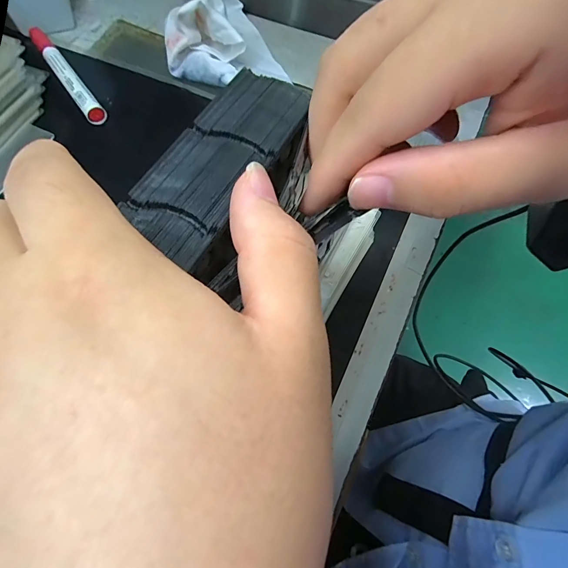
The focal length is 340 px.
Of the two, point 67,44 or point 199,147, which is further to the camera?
point 67,44

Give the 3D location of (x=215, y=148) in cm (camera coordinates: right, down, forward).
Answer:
(-2.4, -4.7, 11.8)

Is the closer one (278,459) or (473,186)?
(278,459)

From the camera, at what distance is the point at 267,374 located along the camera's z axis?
69 millimetres

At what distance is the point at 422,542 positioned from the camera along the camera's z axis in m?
0.28

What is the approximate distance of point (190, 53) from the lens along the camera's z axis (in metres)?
0.32

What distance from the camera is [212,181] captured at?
0.374ft

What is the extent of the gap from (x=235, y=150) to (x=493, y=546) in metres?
0.27

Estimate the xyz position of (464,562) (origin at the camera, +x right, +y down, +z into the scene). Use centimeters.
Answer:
(12.0, 18.6, 22.6)

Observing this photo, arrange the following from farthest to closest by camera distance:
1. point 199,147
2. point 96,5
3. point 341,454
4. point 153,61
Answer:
point 96,5 → point 153,61 → point 341,454 → point 199,147

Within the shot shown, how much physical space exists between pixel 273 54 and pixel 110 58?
0.529 ft

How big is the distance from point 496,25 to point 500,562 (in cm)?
27.1

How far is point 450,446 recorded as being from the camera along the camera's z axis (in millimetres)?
346

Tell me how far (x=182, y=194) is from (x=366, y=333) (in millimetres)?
168

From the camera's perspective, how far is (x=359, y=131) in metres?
0.10

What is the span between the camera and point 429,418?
1.269 ft

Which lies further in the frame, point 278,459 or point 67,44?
point 67,44

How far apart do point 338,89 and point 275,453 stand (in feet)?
0.35

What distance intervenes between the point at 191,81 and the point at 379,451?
423mm

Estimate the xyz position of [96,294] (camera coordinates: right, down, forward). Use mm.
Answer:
(-36, 2, 65)

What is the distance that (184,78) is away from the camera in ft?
1.06

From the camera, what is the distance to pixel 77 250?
0.07 meters

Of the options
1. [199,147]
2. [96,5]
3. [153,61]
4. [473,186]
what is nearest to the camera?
[473,186]
